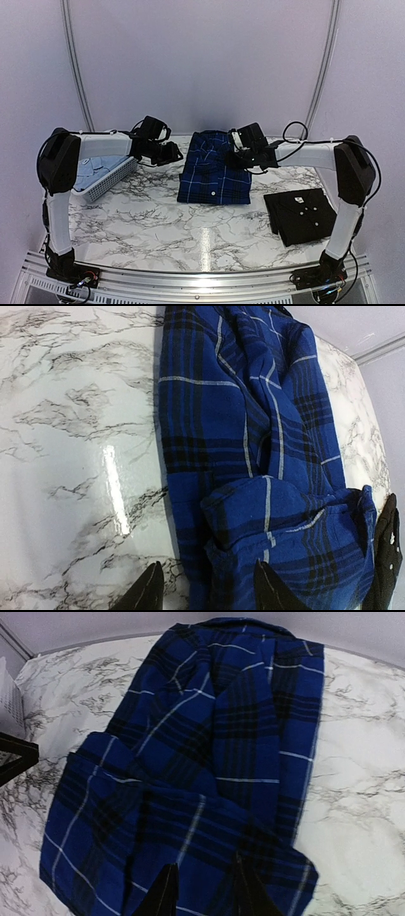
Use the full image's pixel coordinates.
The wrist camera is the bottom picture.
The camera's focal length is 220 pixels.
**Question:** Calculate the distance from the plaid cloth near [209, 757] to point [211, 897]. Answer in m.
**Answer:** approximately 0.131 m

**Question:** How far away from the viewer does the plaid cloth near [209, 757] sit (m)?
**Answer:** approximately 0.219 m

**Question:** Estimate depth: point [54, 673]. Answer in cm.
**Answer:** approximately 39.6 cm

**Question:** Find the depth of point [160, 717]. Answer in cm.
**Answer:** approximately 23.5 cm

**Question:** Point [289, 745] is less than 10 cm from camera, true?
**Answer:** no

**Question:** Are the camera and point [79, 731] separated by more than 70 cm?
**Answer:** no

